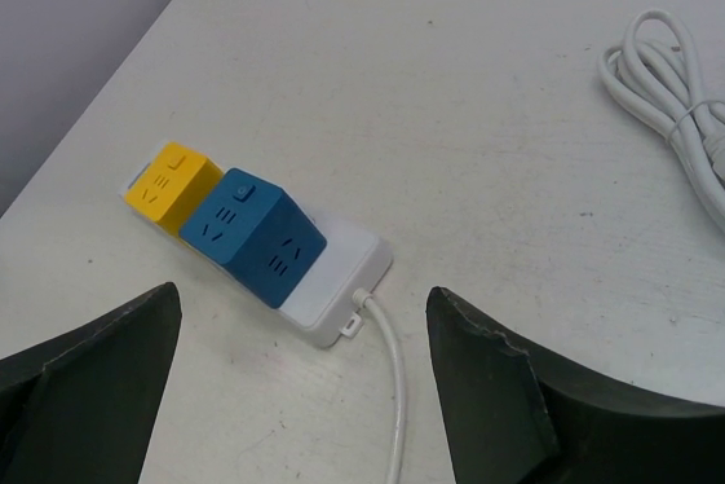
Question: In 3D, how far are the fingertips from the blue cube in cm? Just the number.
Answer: 15.3

